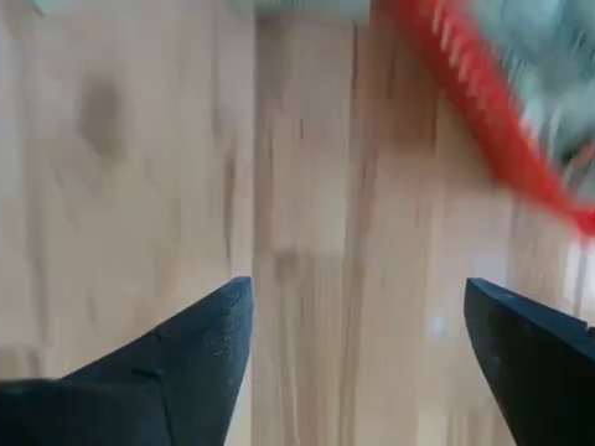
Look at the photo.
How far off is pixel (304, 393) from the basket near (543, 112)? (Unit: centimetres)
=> Roughly 16.9 centimetres.
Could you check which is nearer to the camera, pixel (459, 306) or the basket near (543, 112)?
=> The basket near (543, 112).
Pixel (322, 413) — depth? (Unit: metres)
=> Roughly 0.205 metres.
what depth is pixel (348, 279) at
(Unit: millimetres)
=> Roughly 199 millimetres.
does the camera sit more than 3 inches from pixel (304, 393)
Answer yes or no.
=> Yes.
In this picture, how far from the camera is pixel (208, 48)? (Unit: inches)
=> Roughly 7.2 inches.
